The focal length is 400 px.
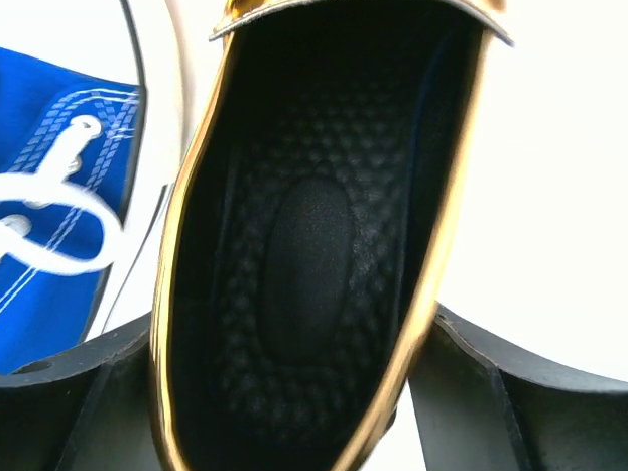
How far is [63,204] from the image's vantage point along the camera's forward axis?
6.13 inches

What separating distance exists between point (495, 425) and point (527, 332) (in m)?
0.146

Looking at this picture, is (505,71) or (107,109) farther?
(505,71)

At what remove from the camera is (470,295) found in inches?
7.63

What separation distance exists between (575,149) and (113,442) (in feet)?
0.675

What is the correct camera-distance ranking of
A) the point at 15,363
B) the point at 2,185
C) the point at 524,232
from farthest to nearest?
the point at 524,232, the point at 15,363, the point at 2,185

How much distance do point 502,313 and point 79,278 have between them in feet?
0.643

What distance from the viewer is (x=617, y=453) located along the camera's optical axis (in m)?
0.047

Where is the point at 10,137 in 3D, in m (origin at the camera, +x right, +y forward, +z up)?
(-0.115, 0.148, 0.037)

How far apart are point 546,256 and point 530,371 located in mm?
140

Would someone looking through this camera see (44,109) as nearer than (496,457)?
No

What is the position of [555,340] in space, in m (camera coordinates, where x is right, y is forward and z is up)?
(0.121, 0.195, -0.052)

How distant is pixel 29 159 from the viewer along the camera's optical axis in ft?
0.482

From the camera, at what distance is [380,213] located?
0.125 meters

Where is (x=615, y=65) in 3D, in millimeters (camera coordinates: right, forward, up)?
(133, 173, 75)

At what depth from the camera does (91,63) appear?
0.150 metres

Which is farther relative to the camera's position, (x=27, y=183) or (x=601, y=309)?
(x=601, y=309)

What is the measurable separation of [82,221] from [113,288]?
0.122 ft

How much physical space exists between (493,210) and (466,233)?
0.054 feet

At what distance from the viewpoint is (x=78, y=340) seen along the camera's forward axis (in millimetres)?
174

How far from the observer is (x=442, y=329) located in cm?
9.9

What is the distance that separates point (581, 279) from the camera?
0.189 metres

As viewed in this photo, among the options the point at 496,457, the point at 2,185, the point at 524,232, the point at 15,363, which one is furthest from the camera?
the point at 524,232
